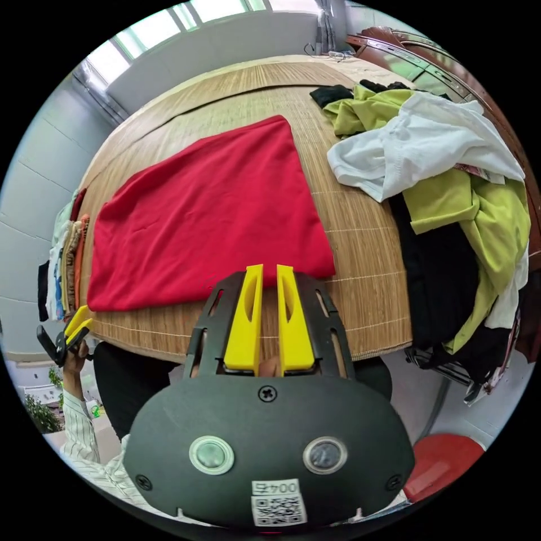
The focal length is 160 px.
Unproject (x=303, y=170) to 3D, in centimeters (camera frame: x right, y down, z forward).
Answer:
(5.9, -18.9, 24.7)

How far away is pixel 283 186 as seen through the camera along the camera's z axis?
243 mm

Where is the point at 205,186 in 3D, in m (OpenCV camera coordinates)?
(-0.131, -0.175, 0.269)

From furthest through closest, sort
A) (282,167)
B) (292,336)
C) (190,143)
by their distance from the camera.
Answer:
(190,143) → (282,167) → (292,336)

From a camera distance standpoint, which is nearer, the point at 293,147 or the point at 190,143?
the point at 293,147

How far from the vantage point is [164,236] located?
0.867 feet

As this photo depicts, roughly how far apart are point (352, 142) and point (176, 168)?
1.290ft

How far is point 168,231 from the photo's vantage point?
0.27 metres

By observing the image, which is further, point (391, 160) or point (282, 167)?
point (282, 167)

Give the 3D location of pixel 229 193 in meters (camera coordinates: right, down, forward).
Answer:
(-0.077, -0.146, 0.258)

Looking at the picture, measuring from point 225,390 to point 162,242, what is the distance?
31.3cm

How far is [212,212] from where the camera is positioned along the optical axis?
257 millimetres

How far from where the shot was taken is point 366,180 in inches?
8.79

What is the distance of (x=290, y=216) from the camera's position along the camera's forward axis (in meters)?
0.23

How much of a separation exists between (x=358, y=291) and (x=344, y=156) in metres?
0.25

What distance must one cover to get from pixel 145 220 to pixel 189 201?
0.13 meters

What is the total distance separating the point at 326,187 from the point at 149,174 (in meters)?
0.42

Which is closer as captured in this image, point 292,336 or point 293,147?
point 292,336

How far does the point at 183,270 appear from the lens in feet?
0.81

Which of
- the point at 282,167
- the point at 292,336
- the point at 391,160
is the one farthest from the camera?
the point at 282,167

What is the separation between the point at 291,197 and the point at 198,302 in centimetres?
22.8

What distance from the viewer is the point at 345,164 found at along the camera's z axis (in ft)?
0.73

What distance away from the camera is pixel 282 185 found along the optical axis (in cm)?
24.3
